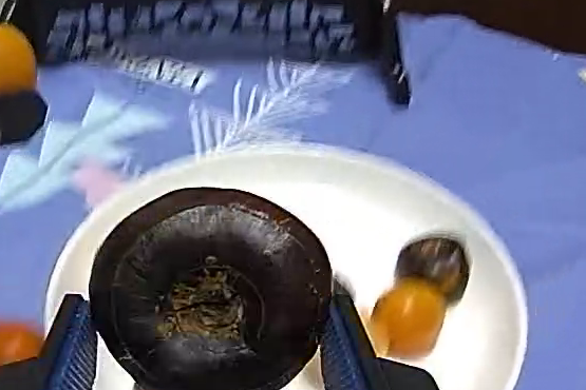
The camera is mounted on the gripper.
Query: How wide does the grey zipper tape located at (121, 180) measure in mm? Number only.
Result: no grey zipper tape in this image
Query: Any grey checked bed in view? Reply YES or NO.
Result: NO
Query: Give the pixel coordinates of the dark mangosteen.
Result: (209, 297)
